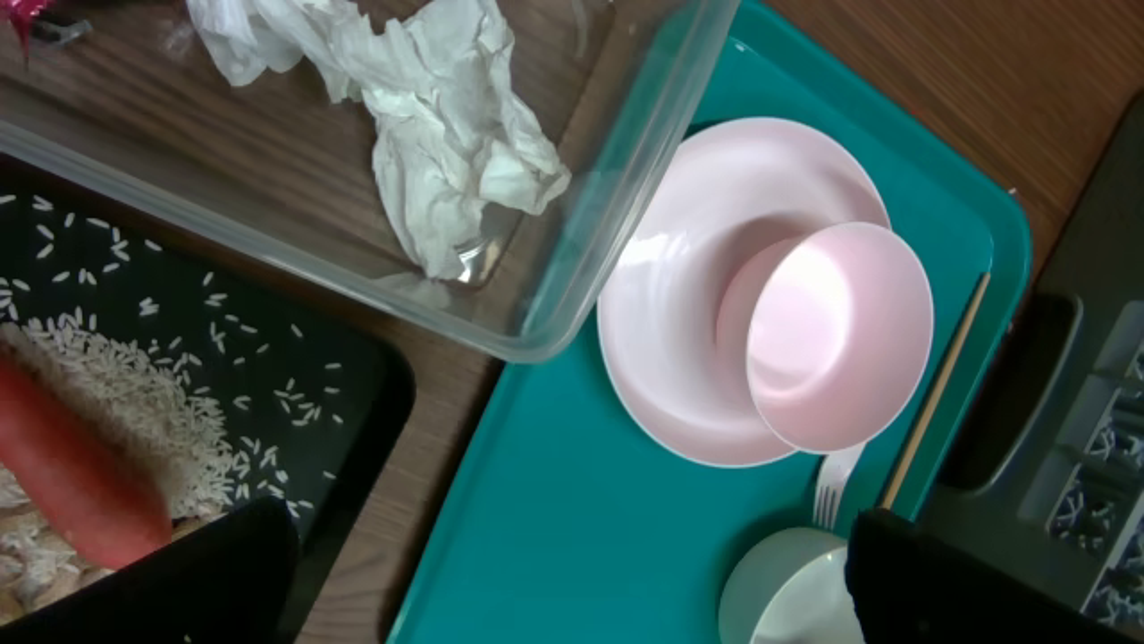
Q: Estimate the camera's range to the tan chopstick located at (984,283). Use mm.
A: 385 mm
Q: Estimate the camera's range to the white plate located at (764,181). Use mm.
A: 317 mm
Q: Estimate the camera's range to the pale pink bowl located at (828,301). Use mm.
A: 342 mm
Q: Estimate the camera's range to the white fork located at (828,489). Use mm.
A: 365 mm
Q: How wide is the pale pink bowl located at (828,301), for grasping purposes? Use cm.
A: 11.2 cm
